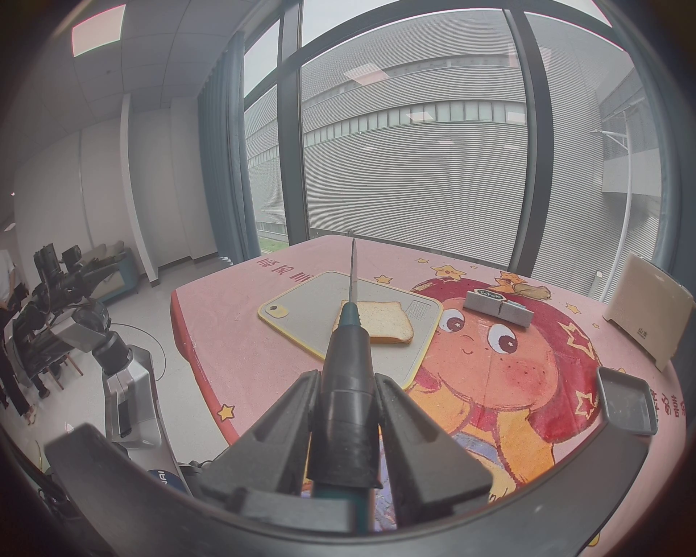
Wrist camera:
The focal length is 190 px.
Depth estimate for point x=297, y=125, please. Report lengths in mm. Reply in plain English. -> Roughly 1118mm.
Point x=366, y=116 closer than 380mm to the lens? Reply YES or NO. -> NO
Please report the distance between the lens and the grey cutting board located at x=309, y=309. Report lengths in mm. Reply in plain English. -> The depth is 285mm.
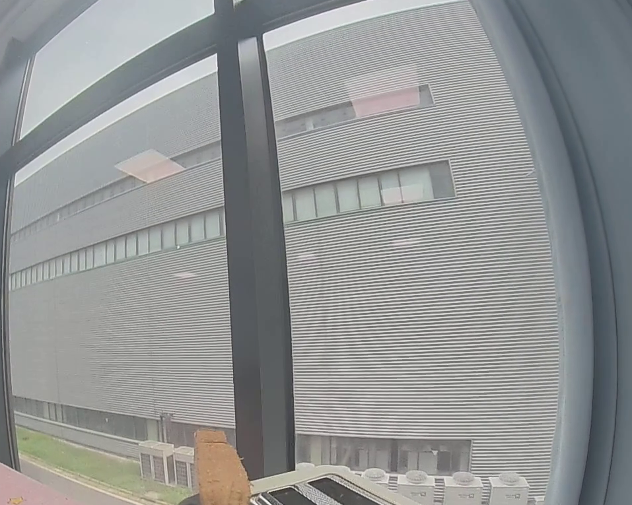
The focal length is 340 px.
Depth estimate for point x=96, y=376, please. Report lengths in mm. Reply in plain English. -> Roughly 952mm.
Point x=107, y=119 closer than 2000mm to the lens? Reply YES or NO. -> YES
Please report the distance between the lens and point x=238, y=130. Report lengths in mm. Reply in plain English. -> The depth is 761mm.
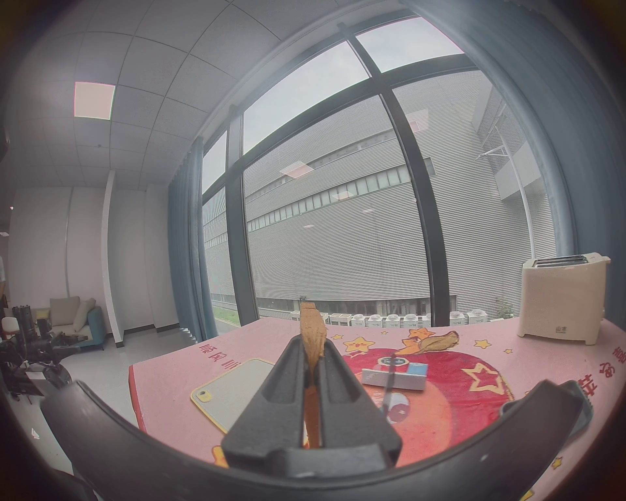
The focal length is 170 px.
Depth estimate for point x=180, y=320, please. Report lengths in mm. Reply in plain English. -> Roughly 2371mm.
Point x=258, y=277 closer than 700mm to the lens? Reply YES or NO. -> NO
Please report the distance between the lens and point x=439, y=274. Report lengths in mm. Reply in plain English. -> The depth is 583mm.
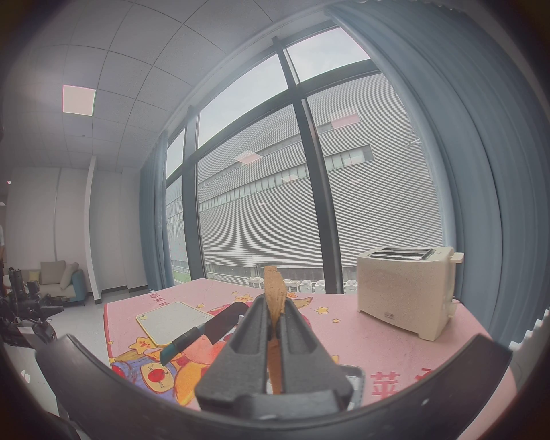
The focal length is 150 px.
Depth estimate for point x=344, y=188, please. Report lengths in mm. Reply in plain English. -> Roughly 767mm.
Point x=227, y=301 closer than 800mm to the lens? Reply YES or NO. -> YES
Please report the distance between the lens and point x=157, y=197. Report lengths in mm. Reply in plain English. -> The depth is 1793mm.
